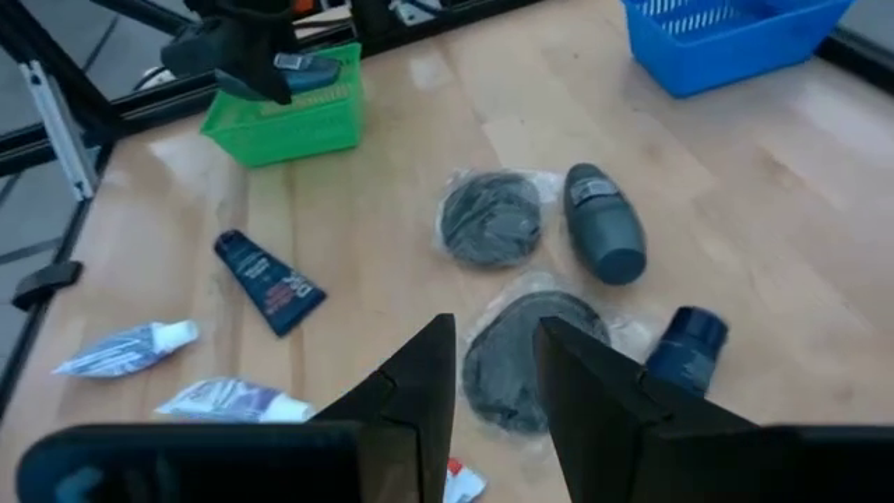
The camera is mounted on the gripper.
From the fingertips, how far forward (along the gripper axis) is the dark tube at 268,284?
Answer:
Around 0.218 meters
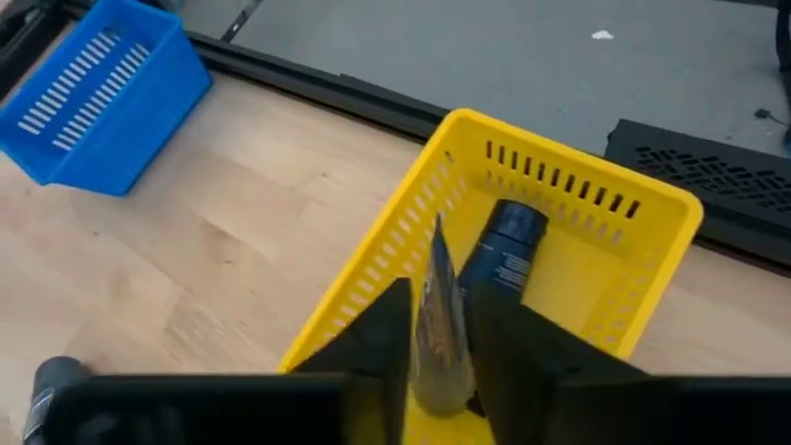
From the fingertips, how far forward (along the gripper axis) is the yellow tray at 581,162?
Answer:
Around 0.068 meters
